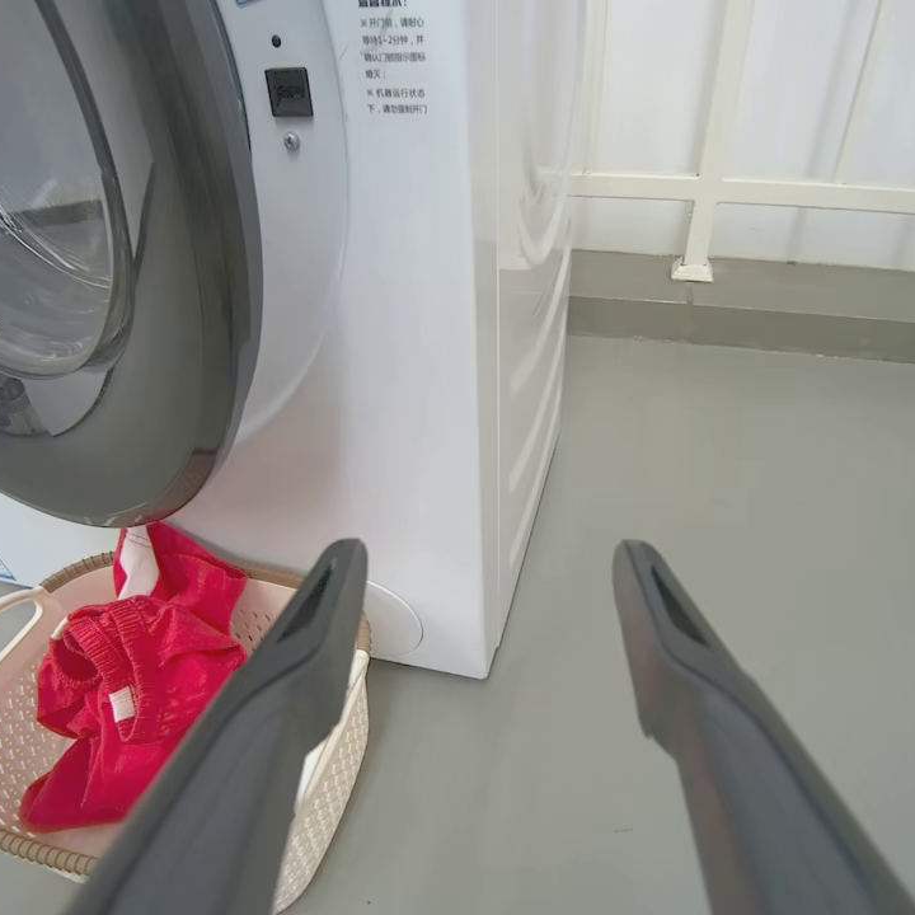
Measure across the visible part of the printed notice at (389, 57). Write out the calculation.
Actual size ~ 3.5 cm
Edge pixels: (360, 60), (429, 55)
Size in the image = sqrt((429 - 360)**2 + (60 - 55)**2) = 69 px
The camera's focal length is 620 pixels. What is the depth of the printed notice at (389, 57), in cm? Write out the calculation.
Distance from the camera = focal length * actual size / size in the image = 620 * 3.5 / 69 = 31.4 cm
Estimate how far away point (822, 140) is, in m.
1.160
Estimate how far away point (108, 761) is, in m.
0.473
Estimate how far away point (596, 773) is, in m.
0.557
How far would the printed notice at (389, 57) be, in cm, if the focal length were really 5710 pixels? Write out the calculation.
Distance from the camera = focal length * actual size / size in the image = 5710 * 3.5 / 69 = 289.6 cm
